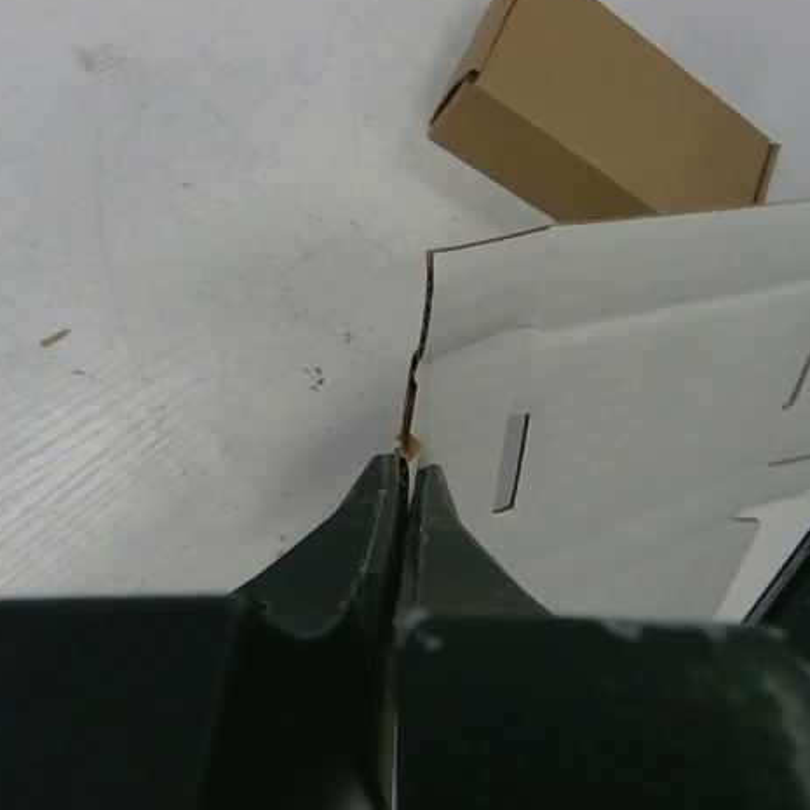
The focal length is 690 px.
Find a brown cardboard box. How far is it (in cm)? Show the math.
Location: (563, 103)
Endpoints: (553, 214), (659, 51)
Apparent size = sqrt((659 - 553)^2 + (214 - 51)^2) = 194 px
True size: about 10.3 cm
Distance from the camera = focal length * true size / apparent size = 690 * 10.3 / 194 = 36.6 cm
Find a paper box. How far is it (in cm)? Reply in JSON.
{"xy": [629, 384], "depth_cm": 18.6}
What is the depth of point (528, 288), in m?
0.153
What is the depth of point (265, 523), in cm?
30.8
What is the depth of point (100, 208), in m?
0.299
